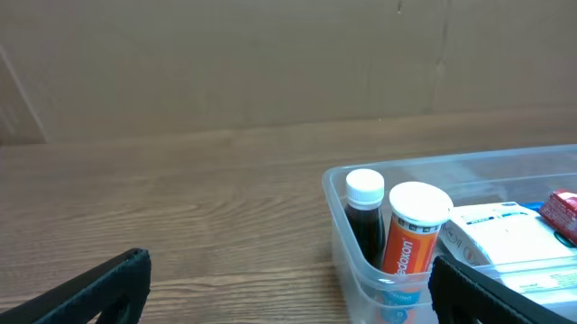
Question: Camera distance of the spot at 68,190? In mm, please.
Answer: 439 mm

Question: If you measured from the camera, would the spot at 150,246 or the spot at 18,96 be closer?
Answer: The spot at 150,246

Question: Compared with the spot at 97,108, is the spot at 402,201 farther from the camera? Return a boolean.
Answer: False

